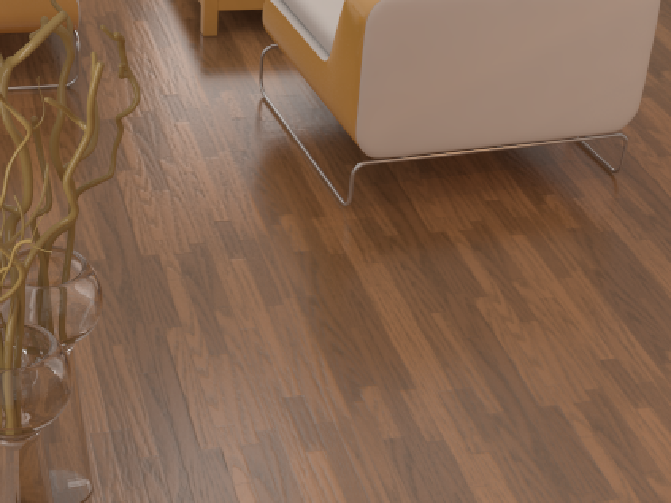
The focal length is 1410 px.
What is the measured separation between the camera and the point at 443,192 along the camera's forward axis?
4109mm

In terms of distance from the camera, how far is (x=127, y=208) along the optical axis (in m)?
3.90

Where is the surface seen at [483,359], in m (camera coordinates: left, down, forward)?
(-0.36, 0.26, 3.41)

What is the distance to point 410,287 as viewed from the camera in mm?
3660

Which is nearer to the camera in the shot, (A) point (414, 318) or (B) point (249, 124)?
(A) point (414, 318)

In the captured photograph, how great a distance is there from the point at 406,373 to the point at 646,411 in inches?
22.5

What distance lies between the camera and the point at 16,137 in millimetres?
2273

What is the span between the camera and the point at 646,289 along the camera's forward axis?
3.73 metres

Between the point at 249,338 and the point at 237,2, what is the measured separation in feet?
6.04

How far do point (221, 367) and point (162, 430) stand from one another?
27 centimetres

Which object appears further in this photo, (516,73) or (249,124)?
(249,124)

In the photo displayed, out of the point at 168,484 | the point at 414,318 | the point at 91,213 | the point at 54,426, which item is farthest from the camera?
the point at 91,213

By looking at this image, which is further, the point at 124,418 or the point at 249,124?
the point at 249,124

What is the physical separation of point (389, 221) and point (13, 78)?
140 cm

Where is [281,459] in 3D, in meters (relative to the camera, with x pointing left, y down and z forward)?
(0.12, 0.45, 3.04)

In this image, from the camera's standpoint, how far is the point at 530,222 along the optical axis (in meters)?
4.00

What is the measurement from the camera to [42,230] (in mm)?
3771

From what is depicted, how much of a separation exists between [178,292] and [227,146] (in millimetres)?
812

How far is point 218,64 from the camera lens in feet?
15.6

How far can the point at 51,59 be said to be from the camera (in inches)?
185

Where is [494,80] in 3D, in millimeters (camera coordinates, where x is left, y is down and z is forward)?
(-441, -475, 3891)

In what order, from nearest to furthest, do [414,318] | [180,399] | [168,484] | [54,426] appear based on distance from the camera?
[54,426]
[168,484]
[180,399]
[414,318]

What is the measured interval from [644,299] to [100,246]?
4.73 feet
